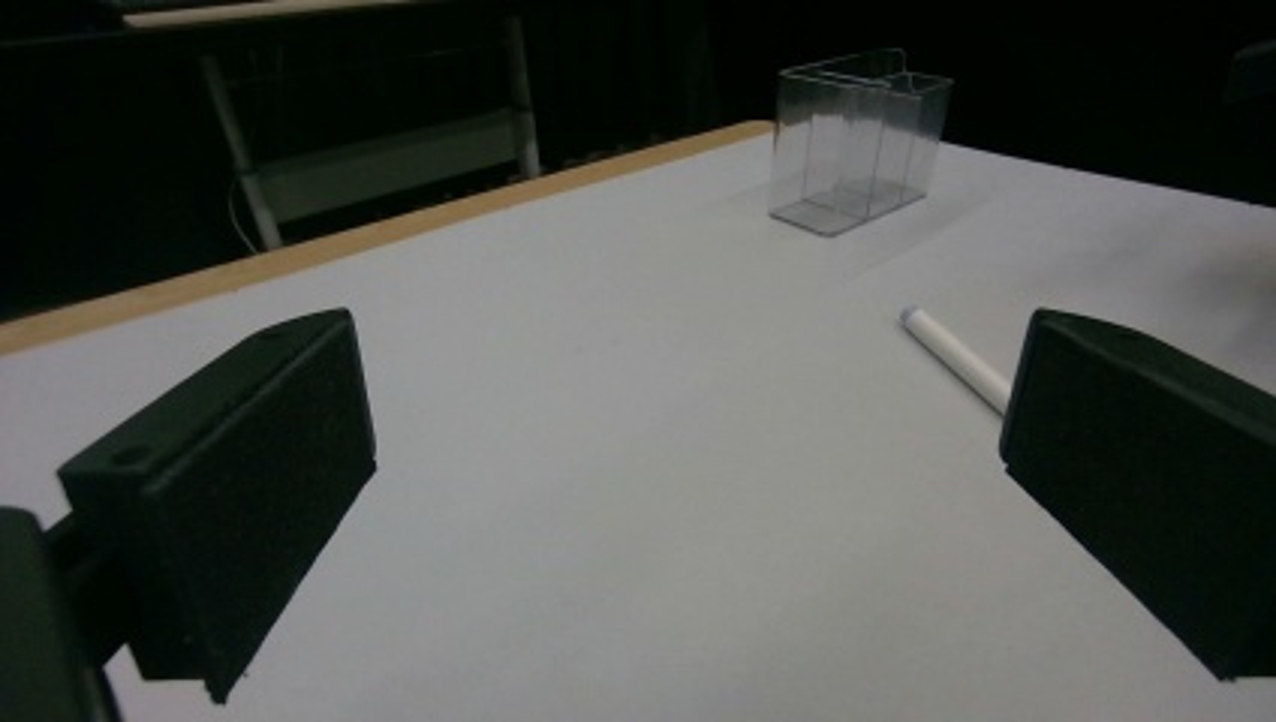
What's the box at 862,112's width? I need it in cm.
11.9 centimetres
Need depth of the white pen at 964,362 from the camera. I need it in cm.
30.8 centimetres
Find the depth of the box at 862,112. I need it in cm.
41.8 centimetres
